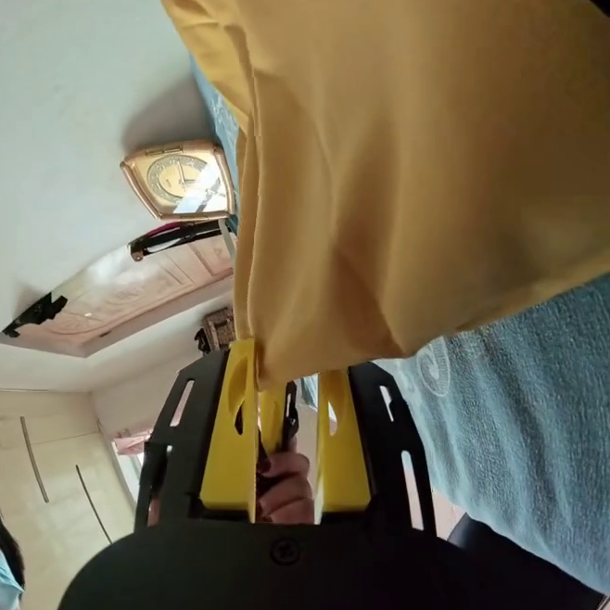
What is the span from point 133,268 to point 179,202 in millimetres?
758

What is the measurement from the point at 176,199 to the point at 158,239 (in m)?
0.399

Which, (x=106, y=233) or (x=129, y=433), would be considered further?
(x=129, y=433)

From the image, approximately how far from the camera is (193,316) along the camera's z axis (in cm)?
242.9

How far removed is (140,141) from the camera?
770 millimetres

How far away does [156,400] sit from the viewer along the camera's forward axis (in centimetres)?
291.5

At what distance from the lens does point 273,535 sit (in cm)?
3.9

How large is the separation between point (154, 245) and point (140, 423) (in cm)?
269.1

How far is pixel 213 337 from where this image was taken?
2.411m

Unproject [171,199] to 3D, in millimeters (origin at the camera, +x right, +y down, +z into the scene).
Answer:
(-563, -475, 1008)

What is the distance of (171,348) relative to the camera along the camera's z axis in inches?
114.15

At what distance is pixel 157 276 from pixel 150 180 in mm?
1053

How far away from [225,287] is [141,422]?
2.232 metres

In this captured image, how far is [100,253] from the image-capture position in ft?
3.808

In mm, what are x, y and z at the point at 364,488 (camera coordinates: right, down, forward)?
(17, 48, 57)

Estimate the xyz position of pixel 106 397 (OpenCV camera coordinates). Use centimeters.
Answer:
(-270.9, 114.1, 274.3)

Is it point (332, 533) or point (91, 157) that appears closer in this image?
point (332, 533)

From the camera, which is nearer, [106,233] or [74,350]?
[106,233]

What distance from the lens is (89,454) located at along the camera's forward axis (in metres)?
2.086

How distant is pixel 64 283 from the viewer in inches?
45.77

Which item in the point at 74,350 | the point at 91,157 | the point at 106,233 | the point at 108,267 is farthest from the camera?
the point at 74,350

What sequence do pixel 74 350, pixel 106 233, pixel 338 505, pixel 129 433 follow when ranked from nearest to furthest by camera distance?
1. pixel 338 505
2. pixel 106 233
3. pixel 74 350
4. pixel 129 433

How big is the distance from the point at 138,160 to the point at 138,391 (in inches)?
123.74
